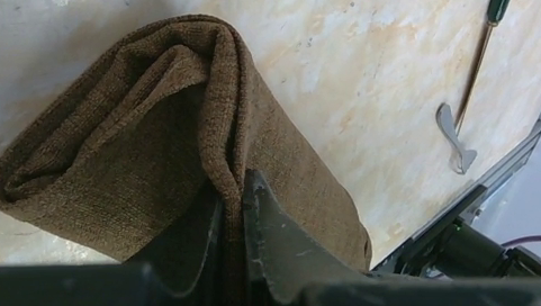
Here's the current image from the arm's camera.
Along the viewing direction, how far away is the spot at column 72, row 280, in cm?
3 centimeters

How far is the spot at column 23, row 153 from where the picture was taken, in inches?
5 inches

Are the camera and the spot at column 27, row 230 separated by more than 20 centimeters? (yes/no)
no

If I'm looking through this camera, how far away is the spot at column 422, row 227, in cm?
53 centimeters

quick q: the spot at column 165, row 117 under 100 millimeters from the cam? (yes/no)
no

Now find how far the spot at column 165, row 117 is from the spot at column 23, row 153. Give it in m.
0.04 meters

